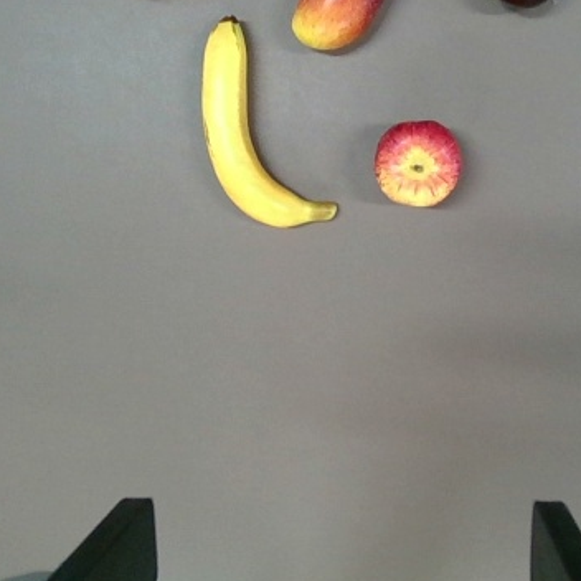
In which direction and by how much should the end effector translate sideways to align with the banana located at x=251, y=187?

10.6 cm left

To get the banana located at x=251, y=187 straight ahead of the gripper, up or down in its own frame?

up

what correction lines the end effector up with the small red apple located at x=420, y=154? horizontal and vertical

4.0 cm right, 14.3 cm up

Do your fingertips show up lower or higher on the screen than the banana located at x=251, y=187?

lower

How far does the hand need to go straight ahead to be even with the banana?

41.0 cm

